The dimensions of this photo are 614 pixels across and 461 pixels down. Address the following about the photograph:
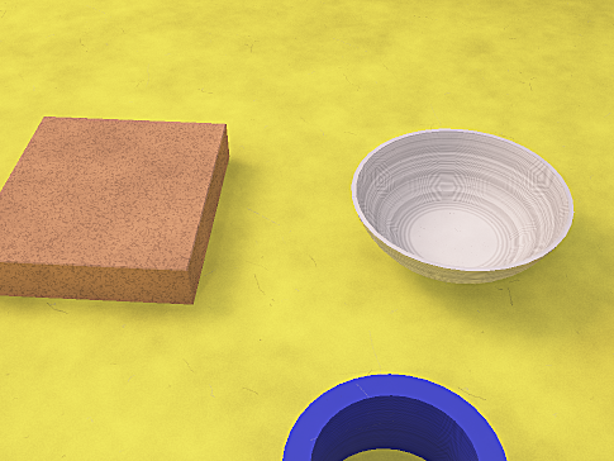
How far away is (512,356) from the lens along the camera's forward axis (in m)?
0.437

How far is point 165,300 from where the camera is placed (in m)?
0.468

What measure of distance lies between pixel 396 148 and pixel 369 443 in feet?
0.712

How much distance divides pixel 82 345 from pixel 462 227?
0.846 feet

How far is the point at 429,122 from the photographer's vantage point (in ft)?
2.014

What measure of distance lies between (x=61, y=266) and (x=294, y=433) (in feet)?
0.627

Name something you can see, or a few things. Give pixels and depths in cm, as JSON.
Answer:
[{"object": "box", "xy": [104, 213], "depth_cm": 48.5}, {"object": "bowl", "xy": [461, 204], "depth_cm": 53.0}]

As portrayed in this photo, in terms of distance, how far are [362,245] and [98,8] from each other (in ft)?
1.390

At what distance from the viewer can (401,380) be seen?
36.7 cm

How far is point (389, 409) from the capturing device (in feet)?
1.211

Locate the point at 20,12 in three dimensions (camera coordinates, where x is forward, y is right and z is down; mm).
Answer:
(757, -283, -216)

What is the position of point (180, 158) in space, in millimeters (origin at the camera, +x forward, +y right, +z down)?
(527, -88, -50)

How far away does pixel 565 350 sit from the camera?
1.443ft

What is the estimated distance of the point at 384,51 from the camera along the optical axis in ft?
2.292

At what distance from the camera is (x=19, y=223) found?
479 mm
